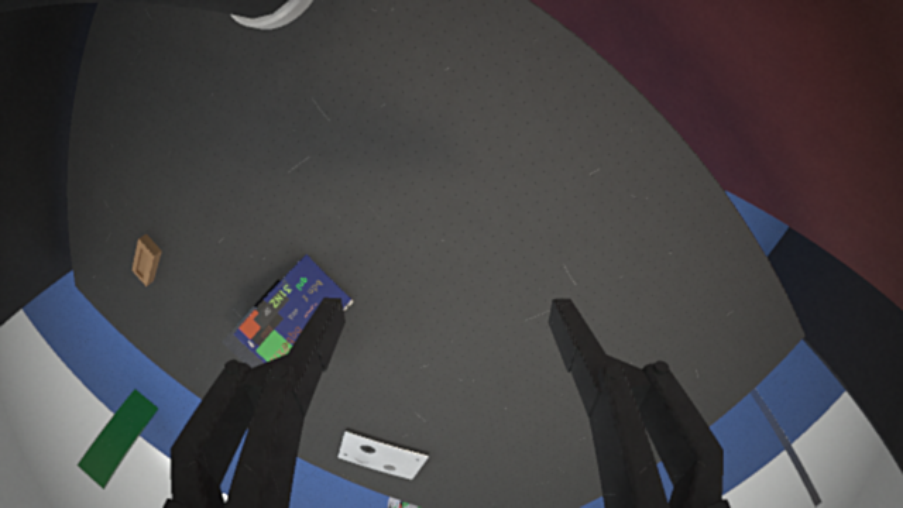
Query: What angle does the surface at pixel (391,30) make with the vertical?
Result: ~90°
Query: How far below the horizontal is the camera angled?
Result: ~64°
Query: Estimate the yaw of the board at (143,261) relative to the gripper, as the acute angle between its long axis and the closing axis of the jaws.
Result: ~46°
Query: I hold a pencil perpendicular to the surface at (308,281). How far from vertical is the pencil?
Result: ~47°
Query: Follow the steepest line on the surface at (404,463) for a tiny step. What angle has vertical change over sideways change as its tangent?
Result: ~0°
